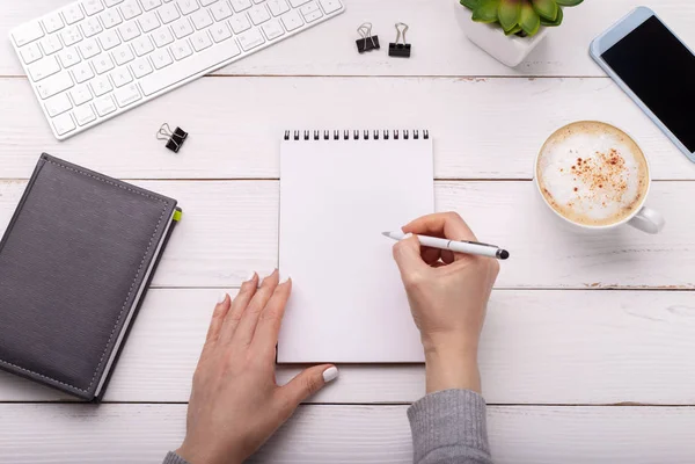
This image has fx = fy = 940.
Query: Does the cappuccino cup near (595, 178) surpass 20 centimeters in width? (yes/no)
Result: no
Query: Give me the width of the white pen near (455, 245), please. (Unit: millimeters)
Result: 10 millimeters
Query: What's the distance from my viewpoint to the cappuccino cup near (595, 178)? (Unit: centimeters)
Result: 82.0 centimeters
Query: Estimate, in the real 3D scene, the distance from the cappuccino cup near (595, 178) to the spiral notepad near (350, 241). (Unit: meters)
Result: 0.224 meters
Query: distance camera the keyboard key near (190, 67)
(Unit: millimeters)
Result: 880 millimeters
